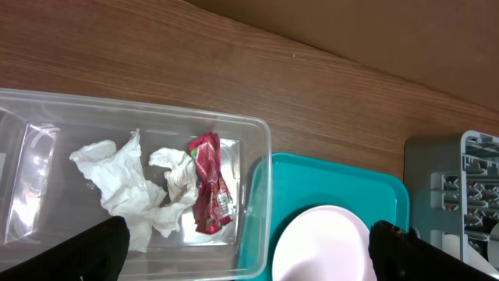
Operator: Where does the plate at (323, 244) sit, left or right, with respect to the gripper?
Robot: Right
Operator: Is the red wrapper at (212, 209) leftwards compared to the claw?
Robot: Yes
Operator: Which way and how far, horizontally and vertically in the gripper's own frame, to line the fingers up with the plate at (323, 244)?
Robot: Right 11.9 centimetres; down 26.4 centimetres
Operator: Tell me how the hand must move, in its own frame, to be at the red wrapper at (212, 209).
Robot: Left 5.2 centimetres; down 16.1 centimetres; forward 19.6 centimetres
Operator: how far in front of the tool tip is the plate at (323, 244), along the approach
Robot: About 22.8 centimetres
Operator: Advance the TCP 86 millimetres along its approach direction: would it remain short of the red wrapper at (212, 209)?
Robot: Yes
